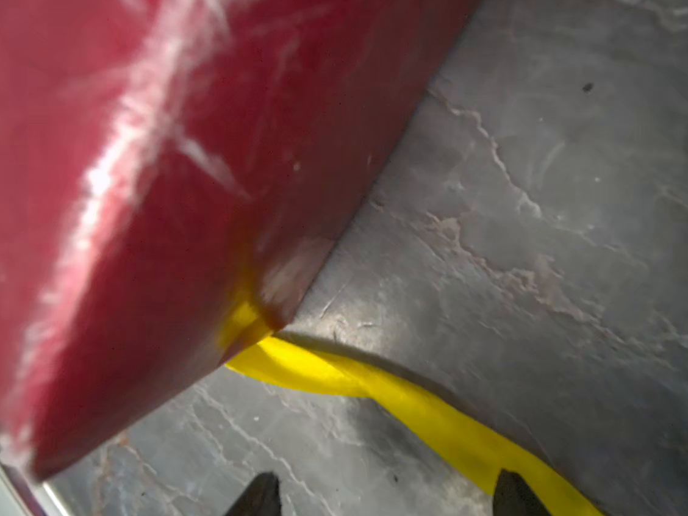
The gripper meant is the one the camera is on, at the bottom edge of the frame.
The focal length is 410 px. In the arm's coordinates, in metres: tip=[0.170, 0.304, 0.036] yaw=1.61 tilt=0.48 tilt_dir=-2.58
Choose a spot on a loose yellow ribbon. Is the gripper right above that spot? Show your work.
Loose yellow ribbon: at (460, 443)
Spot straight below the gripper: (407, 446)
Offset right in the image ≈ 0.015 m
Offset up in the image ≈ 0.003 m
Image right, in the arm's axes = (cos(yaw), sin(yaw)) = (cos(1.61), sin(1.61)) = (-0.039, 0.999)
Image up, in the arm's axes = (-sin(yaw), cos(yaw)) = (-0.999, -0.039)
Move = offset right × image right + offset up × image up = 0.015 × (-0.039, 0.999) + 0.003 × (-0.999, -0.039) = (-0.004, 0.015) m
Goal = tip + move = (0.170, 0.304) + (-0.004, 0.015) = (0.166, 0.319) m
Length of the move = √((-0.004)² + 0.015²) = 0.016 m
Lined up (within 0.02 m)? 0.016 < 0.02, so yes
